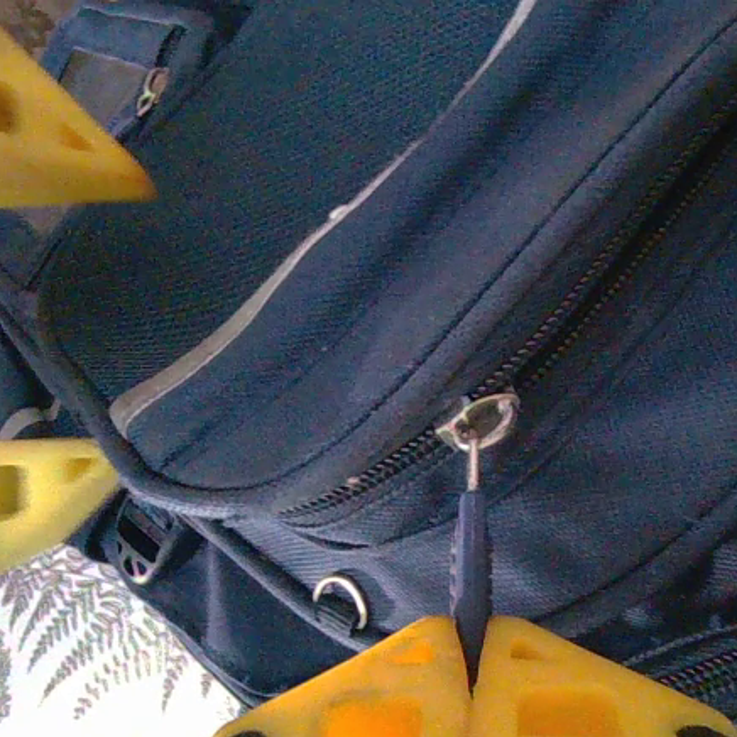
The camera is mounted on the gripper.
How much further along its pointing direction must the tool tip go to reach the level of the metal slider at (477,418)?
1.1 inches

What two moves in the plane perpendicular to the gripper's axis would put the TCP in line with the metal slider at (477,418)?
Right: 0.1 inches, up: 0.9 inches

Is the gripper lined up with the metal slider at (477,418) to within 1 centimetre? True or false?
False

